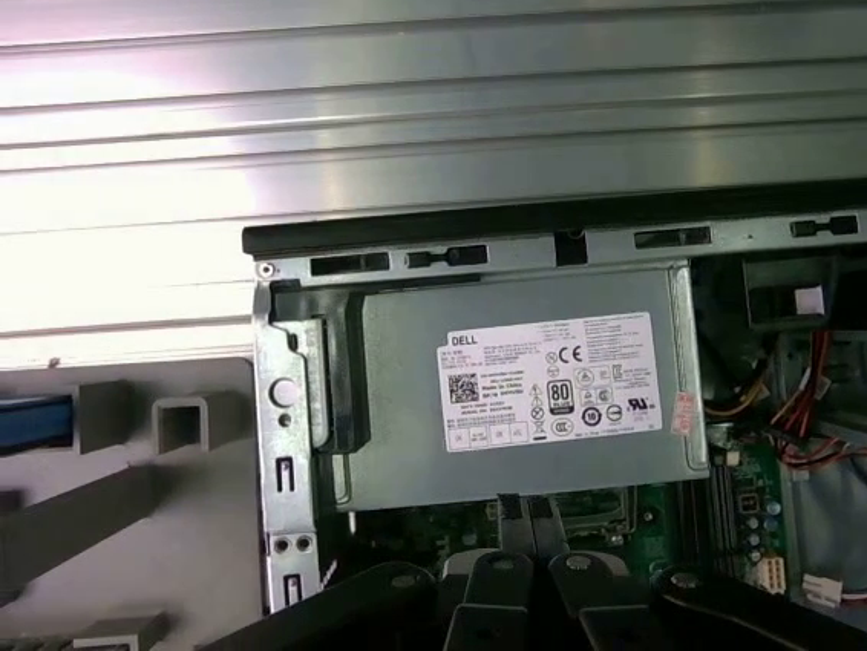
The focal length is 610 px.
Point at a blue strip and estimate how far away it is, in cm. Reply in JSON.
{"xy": [31, 420], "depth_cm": 29.8}
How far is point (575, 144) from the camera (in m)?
0.384
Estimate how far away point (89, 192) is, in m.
0.376
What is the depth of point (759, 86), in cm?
38.9
